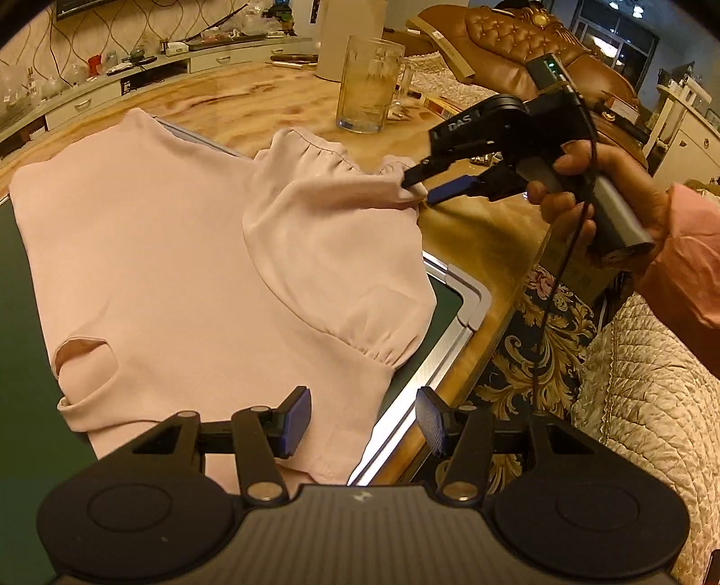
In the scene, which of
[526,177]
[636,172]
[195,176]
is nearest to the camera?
[636,172]

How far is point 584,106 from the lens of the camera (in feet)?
0.535

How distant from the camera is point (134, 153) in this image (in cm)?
33.0

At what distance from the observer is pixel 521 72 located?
117.6 cm

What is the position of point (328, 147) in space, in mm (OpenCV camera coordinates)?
(-35, -166, 310)

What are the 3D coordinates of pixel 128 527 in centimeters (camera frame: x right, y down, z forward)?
(-4.2, 3.9, 4.0)

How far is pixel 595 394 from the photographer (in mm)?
646

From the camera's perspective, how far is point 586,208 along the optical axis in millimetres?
181

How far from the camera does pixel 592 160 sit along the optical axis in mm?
169

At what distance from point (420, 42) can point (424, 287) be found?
1779 mm

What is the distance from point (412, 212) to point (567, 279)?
1.000 meters

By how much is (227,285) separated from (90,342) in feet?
0.321

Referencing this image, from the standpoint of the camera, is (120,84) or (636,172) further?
(120,84)

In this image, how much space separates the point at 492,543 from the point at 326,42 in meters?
0.866

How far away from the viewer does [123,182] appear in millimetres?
289

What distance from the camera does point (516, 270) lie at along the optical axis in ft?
1.002

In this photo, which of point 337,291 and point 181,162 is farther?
point 181,162

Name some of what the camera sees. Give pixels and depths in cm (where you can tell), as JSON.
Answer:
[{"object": "pale pink shirt", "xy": [158, 252], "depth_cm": 21.4}, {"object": "quilted seat", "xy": [639, 405], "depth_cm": 43.7}, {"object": "glass mug", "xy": [366, 86]}, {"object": "marble table", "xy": [252, 99], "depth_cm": 51.2}, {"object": "dark green board", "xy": [26, 359]}]
